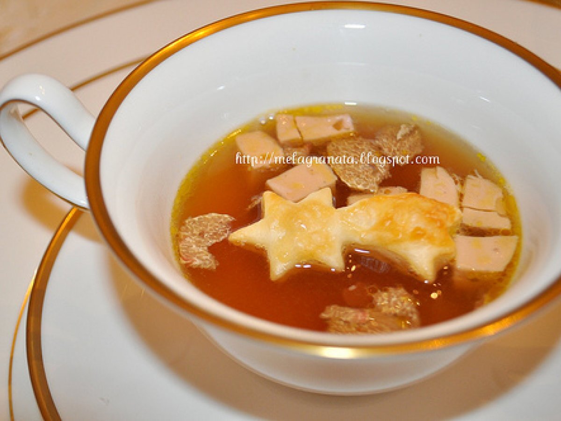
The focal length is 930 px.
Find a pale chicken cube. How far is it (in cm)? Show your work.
Position in the image: (302, 180)
Endpoints: (269, 188), (334, 174)
Size in the image = sqrt((334 - 269)^2 + (188 - 174)^2) = 66 px
Real size: about 1.5 cm
Distance = focal length * real size / size in the image = 930 * 1.5 / 66 = 21.1 cm
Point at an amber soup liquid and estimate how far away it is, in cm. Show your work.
Position in the image: (362, 264)
Endpoints: (171, 231), (519, 231)
Size in the image = 519 - 171 = 348 px
Real size: about 7.3 cm
Distance = focal length * real size / size in the image = 930 * 7.3 / 348 = 19.5 cm
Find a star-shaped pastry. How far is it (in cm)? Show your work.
Position in the image: (354, 226)
Endpoints: (230, 235), (454, 231)
Size in the image = sqrt((454 - 230)^2 + (235 - 231)^2) = 224 px
Real size: about 4.6 cm
Distance = focal length * real size / size in the image = 930 * 4.6 / 224 = 19.1 cm
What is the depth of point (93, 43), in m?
0.262
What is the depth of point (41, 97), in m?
0.175
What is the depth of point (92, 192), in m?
0.165
